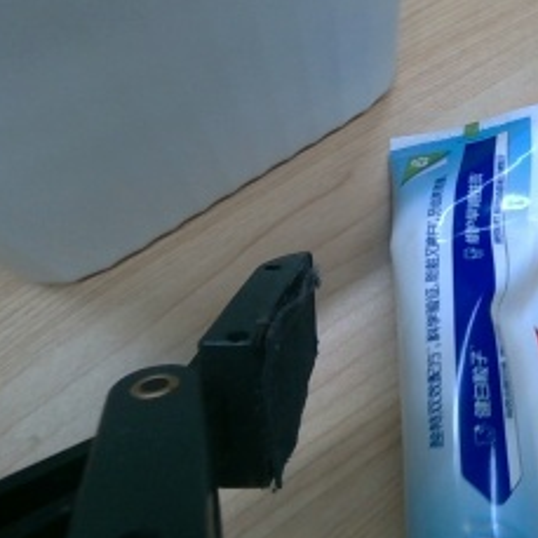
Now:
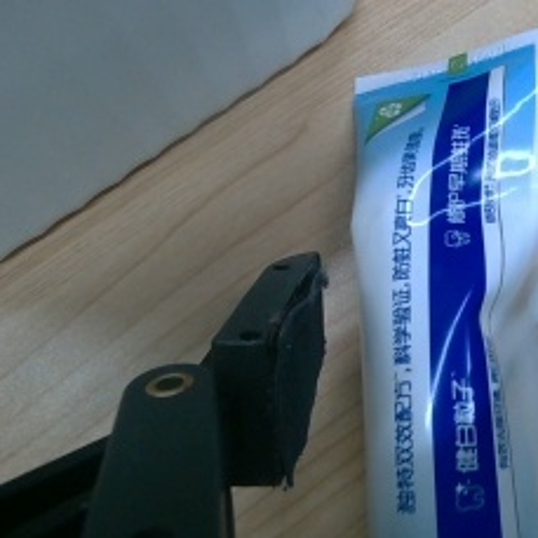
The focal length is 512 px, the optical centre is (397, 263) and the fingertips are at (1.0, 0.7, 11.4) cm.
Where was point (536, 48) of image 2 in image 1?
[531, 119]
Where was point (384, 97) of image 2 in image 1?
[414, 152]
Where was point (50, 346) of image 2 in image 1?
[142, 337]
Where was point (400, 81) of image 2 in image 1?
[426, 141]
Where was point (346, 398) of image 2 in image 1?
[387, 378]
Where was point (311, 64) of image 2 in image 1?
[355, 127]
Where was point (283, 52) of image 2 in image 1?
[336, 117]
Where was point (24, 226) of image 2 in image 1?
[132, 240]
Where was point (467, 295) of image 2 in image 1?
[482, 293]
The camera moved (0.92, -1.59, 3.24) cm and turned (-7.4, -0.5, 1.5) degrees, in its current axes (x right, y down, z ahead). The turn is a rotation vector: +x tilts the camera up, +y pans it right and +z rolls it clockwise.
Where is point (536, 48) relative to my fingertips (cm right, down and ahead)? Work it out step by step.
In image 1: (531, 119)
Lens distortion: small
With the camera's turn undone = (531, 119) rotated by (7.4, 0.5, -1.5) degrees = (537, 40)
Disparity in y = 40 - 48 = -8 px, too small to triangulate
Estimated depth ~ 12.2 cm
Right of the camera = (x - centre x) * depth / focal length = (536 - 397) * 12.2 / 512 = 3.3 cm
Down from the camera = (y - centre y) * depth / focal length = (48 - 263) * 12.2 / 512 = -5.1 cm
Offset = (right, down, depth) - fingertips = (3.3, -5.1, 12.2) - (1.0, 0.7, 11.4) = (2.3, -5.8, 0.8) cm
Between the fingers? no
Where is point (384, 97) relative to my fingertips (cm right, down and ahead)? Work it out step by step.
In image 1: (414, 152)
Lens distortion: small
With the camera's turn undone = (414, 152) rotated by (7.4, 0.5, -1.5) degrees = (415, 80)
Disparity in x = 415 - 384 = 31 px
Pixels from centre = 415 - 397 = 18 px
Depth = (focal length * move right - pixels from centre * move ahead) / disparity = (512 * 0.92 - 18 * 3.24) / 31 = (471.04 - 58.32) / 31 = 412.72 / 31 = 13.3 cm
Right of the camera = (x - centre x) * depth / focal length = (384 - 397) * 13.3 / 512 = -0.3 cm
Down from the camera = (y - centre y) * depth / focal length = (97 - 263) * 13.3 / 512 = -4.3 cm
Offset = (right, down, depth) - fingertips = (-0.3, -4.3, 13.3) - (1.0, 0.7, 11.4) = (-1.3, -5.0, 1.9) cm
Between the fingers? no
